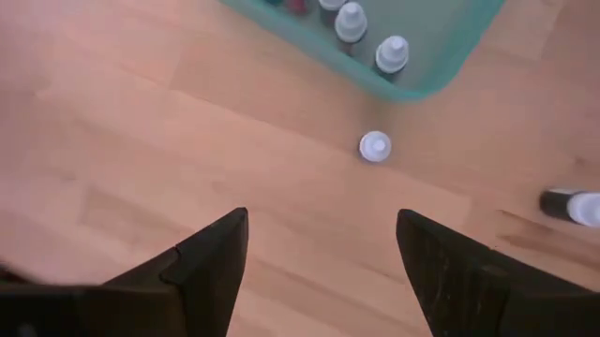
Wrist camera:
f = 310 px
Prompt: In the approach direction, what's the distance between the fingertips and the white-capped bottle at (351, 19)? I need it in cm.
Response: 8.3 centimetres

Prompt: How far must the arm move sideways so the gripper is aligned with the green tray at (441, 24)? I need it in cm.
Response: 7.8 centimetres right

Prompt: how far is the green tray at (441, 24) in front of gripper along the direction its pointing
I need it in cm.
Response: 12.0 centimetres

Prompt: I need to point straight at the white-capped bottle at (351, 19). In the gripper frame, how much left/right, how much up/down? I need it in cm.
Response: 1.5 centimetres right; 7.3 centimetres up

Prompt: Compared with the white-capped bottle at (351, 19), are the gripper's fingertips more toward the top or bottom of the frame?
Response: bottom

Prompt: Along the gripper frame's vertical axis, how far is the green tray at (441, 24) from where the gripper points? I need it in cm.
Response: 7.3 centimetres up

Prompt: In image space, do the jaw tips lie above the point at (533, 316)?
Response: yes

